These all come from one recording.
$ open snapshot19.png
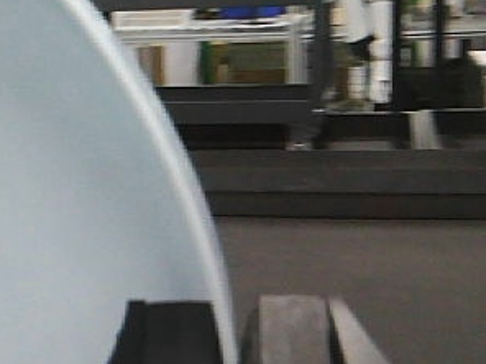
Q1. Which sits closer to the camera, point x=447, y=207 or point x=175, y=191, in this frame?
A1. Point x=175, y=191.

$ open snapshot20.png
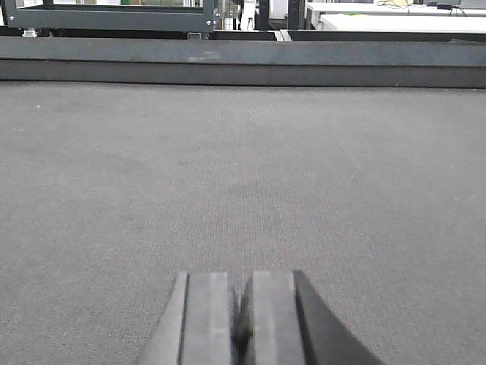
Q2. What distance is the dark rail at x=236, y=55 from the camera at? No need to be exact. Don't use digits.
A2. Ninety-two centimetres.

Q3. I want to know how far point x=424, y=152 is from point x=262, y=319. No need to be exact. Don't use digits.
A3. Sixty centimetres.

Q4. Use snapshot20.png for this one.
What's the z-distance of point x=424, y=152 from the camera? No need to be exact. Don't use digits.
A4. Sixty-four centimetres.

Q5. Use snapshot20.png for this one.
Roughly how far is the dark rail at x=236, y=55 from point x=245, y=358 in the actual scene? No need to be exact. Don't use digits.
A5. Eighty-seven centimetres.

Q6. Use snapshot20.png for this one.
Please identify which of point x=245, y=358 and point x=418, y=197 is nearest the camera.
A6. Point x=245, y=358.

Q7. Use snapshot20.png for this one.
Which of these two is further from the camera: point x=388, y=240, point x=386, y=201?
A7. Point x=386, y=201.

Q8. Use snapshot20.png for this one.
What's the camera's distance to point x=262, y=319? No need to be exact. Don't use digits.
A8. Ten centimetres.

